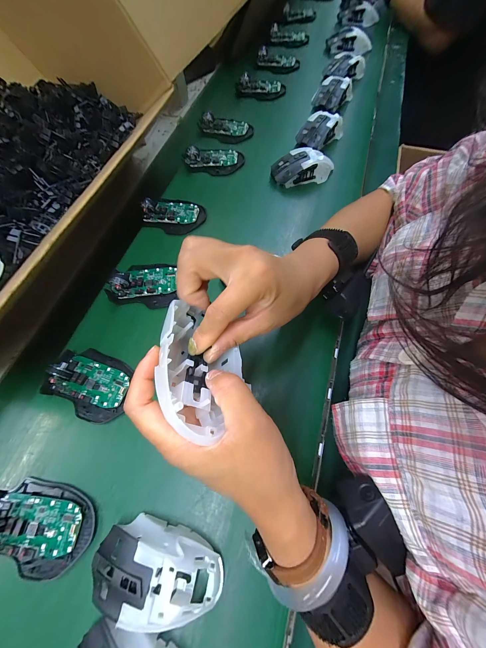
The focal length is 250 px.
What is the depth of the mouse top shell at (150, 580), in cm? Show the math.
Endpoints: (92, 572), (224, 572)
Physical span ≈ 11.7 cm
Span in the image = 224 − 92 = 132 px
Depth = focal length × physical span / span in the image = 250 × 11.7 / 132 = 22.2 cm
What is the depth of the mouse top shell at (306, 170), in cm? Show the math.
Endpoints: (270, 173), (333, 163)
Physical span ≈ 11.4 cm
Span in the image = √((333 − 270)² + (173 − 163)²) = 64 px
Depth = focal length × physical span / span in the image = 250 × 11.4 / 64 = 44.5 cm
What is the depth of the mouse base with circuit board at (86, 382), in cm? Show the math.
Endpoints: (46, 371), (123, 403)
Physical span ≈ 10.1 cm
Span in the image = √((123 − 46)² + (403 − 371)²) = 83 px
Depth = focal length × physical span / span in the image = 250 × 10.1 / 83 = 30.4 cm
